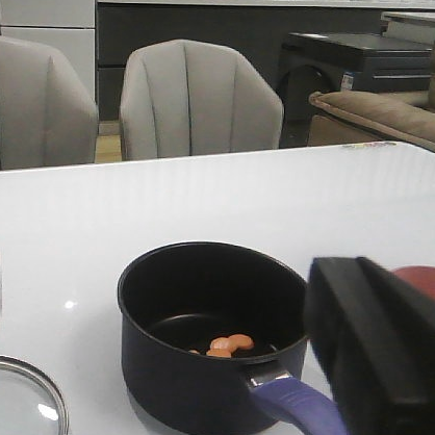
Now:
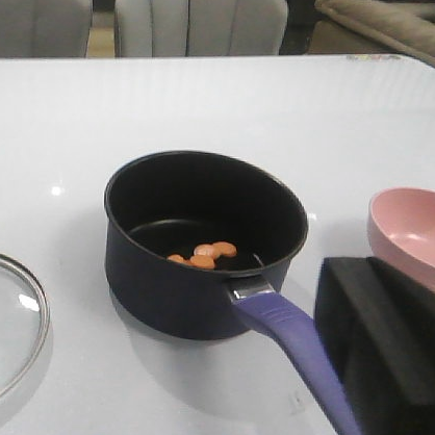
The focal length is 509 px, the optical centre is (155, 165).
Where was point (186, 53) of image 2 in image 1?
[190, 153]
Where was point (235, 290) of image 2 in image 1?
[252, 378]
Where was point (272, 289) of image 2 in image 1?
[289, 374]
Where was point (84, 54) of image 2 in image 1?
[93, 160]
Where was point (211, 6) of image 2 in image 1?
[210, 108]
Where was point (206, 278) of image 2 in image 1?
[222, 367]
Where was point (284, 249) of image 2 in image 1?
[298, 332]
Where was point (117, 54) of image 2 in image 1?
[124, 158]
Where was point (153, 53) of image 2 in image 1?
[158, 155]
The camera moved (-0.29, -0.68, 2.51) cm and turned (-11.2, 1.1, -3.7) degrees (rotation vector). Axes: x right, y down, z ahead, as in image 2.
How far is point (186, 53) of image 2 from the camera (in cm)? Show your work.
Match in image 1: (190, 153)
Lens distortion: small
With the camera's turn undone = (190, 153) rotated by (11.2, -1.1, 3.7) degrees = (185, 54)
Shift in x = 185 - 186 = -1 px, too small to triangulate
Depth ≈ 144.5 cm
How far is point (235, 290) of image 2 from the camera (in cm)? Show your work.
Match in image 1: (252, 378)
Lens distortion: small
With the camera's turn undone = (252, 378) rotated by (11.2, -1.1, 3.7) degrees = (226, 273)
Shift in y = 273 - 290 = -17 px
Pixels from centre = 273 - 165 = 108 px
Depth = (focal length * move down - pixels from centre * move ahead) / shift = (509 * (-0.68) - 108 * 2.51) / (-17) = (-346.12 - 271.08) / (-17) = -617.2 / (-17) = 36.3 cm
